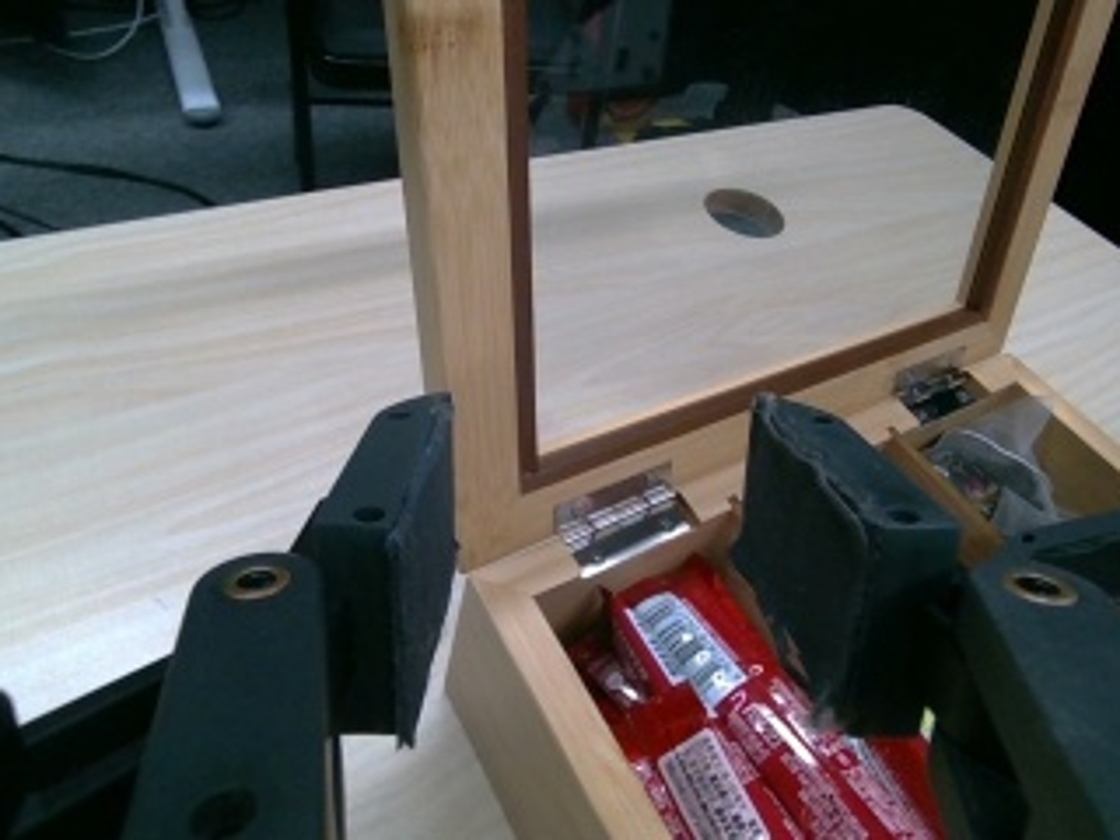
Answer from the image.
If the arm slides the hinge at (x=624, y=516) to the left in the image, does that move it away from or toward the lid? away from
Of the lid and the hinge, how many sit further left in the photo than the hinge: none or one? none
If a loop walks image rows from top to bottom, which of the lid or the hinge does it hit last? the hinge
A horizontal line sweeps down the photo from the top edge. Which of the hinge or the lid does it touch first? the lid
